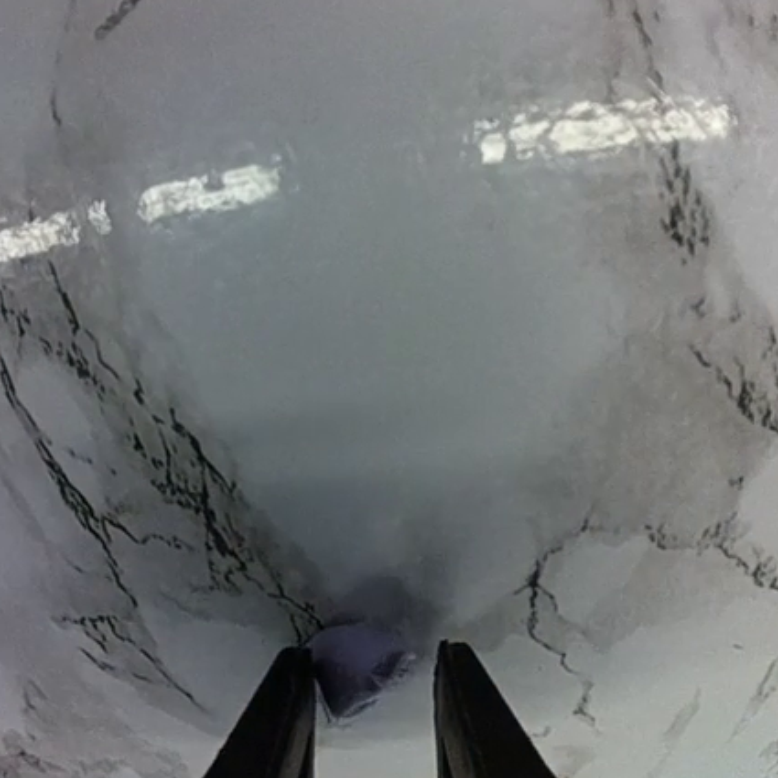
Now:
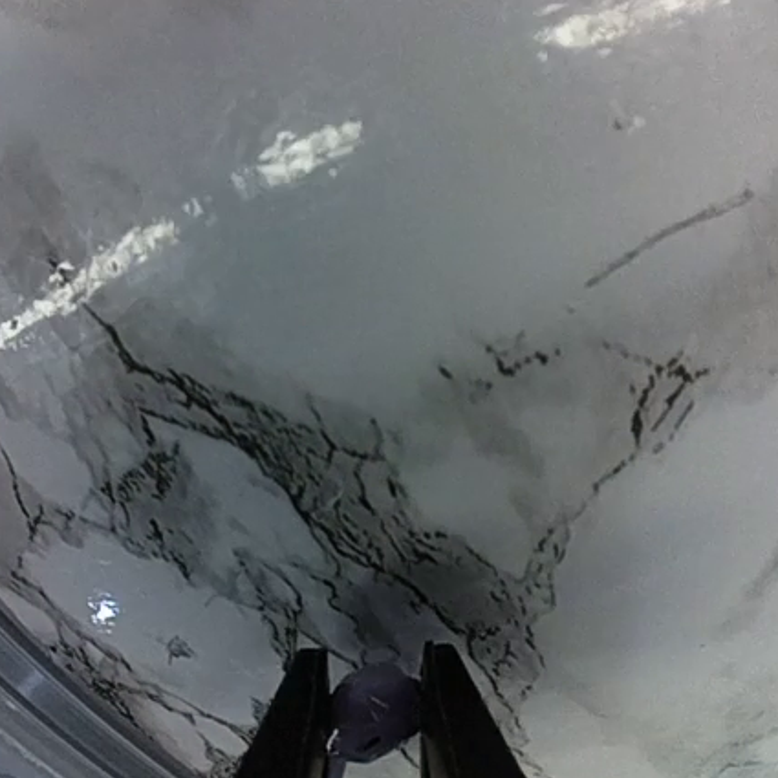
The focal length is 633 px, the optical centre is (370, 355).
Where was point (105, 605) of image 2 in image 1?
out of view
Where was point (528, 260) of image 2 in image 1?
out of view
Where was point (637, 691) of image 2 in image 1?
out of view
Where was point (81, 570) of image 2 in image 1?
out of view
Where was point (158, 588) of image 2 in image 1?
out of view
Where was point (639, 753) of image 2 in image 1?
out of view
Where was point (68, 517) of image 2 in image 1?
out of view
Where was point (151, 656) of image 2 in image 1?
out of view
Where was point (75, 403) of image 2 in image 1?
out of view
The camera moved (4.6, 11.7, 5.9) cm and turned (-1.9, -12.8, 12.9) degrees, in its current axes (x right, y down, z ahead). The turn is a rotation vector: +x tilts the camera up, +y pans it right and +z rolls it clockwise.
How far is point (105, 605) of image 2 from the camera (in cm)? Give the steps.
In image 1: out of view, so can't triangulate
Depth ≈ 10.4 cm
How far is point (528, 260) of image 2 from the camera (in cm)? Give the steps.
In image 1: out of view, so can't triangulate
Depth ≈ 6.8 cm
